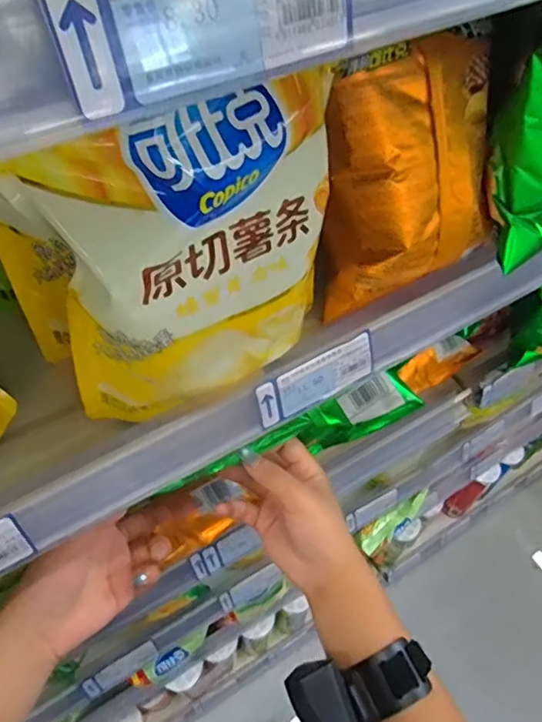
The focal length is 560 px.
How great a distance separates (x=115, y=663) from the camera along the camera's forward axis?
707 millimetres

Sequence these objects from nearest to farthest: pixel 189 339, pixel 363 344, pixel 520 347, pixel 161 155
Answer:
pixel 161 155 < pixel 189 339 < pixel 363 344 < pixel 520 347

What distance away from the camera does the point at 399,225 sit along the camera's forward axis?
0.359 m

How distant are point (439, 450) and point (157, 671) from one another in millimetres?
523

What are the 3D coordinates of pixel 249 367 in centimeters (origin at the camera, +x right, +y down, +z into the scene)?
(-1.3, 0.4, 33.3)

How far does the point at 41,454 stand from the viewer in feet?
1.140

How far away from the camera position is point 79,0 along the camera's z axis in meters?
0.142

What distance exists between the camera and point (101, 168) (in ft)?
0.738

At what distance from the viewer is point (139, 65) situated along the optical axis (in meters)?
0.157

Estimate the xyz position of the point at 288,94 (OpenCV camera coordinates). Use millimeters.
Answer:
(8, -121, 253)

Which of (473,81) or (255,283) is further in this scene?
(473,81)

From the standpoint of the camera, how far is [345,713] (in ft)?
1.196

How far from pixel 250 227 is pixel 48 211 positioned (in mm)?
91

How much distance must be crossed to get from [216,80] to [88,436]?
24.7cm

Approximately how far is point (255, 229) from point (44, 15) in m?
0.144

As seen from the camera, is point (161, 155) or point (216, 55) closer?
point (216, 55)

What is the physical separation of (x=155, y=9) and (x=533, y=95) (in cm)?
28.2

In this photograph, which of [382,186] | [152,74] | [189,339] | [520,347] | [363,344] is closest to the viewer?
[152,74]

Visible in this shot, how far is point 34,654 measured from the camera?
36.0cm

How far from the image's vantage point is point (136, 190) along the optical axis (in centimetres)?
23.2

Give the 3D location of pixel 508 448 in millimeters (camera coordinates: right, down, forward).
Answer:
(514, 189, 1209)

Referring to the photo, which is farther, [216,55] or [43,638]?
[43,638]

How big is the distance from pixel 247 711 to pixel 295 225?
1304 mm
